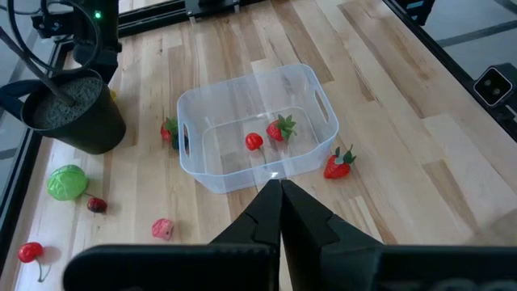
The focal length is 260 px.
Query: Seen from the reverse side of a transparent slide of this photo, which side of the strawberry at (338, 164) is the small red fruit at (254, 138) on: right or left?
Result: right
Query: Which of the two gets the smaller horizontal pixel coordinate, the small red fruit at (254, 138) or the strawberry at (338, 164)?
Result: the small red fruit
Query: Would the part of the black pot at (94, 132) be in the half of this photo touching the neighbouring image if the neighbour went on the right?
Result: no
